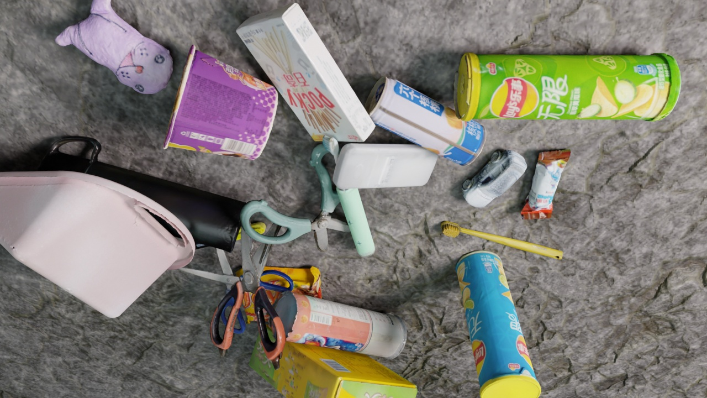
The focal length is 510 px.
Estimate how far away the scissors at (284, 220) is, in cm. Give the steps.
Opposite edges: (241, 223), (328, 151)
Physical size across the view ≈ 14.3 cm
Size in the image = sqrt((328 - 241)^2 + (223 - 151)^2) = 113 px
Depth = focal length * physical size / size in the image = 510 * 14.3 / 113 = 64.5 cm
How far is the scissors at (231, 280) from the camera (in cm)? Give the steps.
Opposite edges: (184, 267), (241, 333)
Physical size across the view ≈ 12.6 cm
Size in the image = sqrt((241 - 184)^2 + (333 - 267)^2) = 87 px
Depth = focal length * physical size / size in the image = 510 * 12.6 / 87 = 73.9 cm
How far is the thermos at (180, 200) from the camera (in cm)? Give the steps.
Opposite edges: (47, 150), (237, 232)
Physical size across the view ≈ 25.9 cm
Size in the image = sqrt((237 - 47)^2 + (232 - 150)^2) = 207 px
Depth = focal length * physical size / size in the image = 510 * 25.9 / 207 = 63.8 cm
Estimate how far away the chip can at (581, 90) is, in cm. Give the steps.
Opposite edges: (454, 86), (680, 86)
Physical size across the view ≈ 24.0 cm
Size in the image = 680 - 454 = 226 px
Depth = focal length * physical size / size in the image = 510 * 24.0 / 226 = 54.2 cm
